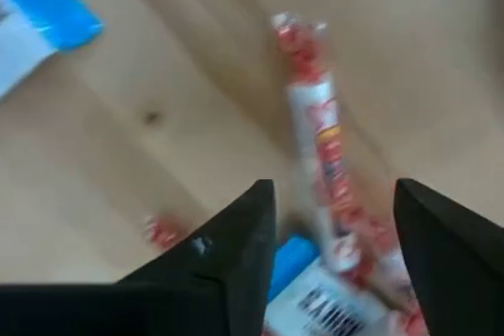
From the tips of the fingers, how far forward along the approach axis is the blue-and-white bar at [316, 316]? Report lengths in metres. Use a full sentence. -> Along the tool axis, the blue-and-white bar at [316, 316] sits beyond the tool tip by 0.012 metres.
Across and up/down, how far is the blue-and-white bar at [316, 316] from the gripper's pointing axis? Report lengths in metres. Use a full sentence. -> To center the blue-and-white bar at [316, 316] on the tool axis, the gripper moves 0.008 metres left and 0.052 metres down.
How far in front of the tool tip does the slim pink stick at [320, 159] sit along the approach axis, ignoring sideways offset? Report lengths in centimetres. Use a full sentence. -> The remaining forward travel before the fingers are even with the slim pink stick at [320, 159] is 1.7 centimetres.
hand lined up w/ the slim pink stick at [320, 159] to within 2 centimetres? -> Yes.
